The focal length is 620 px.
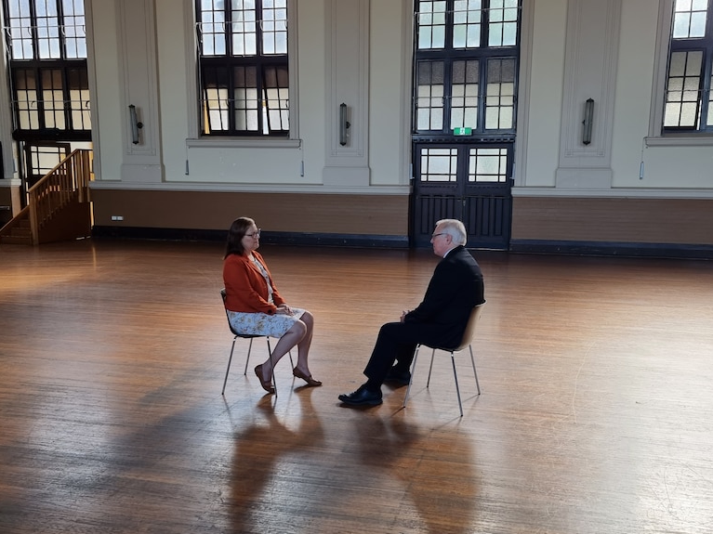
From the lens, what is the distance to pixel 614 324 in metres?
5.88

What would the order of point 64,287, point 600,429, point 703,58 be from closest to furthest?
point 600,429 → point 64,287 → point 703,58

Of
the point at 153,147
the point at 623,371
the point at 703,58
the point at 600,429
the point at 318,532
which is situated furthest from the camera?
the point at 153,147

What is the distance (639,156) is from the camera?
1047 cm

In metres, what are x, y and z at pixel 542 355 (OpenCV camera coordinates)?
(1.49, 0.71, 4.92)

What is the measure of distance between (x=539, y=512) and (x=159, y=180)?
11427mm

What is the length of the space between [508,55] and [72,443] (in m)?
9.91

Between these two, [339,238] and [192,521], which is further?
[339,238]

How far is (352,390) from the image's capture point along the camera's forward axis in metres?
4.14

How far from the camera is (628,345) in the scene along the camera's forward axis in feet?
17.1

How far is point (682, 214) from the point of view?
34.0 feet

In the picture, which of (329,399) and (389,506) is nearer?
(389,506)

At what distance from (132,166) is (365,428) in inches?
422

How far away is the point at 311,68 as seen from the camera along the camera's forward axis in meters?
11.6

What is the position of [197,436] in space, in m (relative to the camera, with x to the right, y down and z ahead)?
(-0.88, 0.94, 3.44)

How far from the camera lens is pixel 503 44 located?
11.0 meters

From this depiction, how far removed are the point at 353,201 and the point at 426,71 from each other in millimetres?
2742

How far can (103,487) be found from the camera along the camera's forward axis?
9.46ft

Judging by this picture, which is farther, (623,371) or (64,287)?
(64,287)

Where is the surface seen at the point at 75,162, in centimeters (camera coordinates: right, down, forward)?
(-561, -210, 1247)

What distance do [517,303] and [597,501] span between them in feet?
13.7

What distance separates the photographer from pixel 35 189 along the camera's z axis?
11.5 metres

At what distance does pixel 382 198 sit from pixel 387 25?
10.2ft
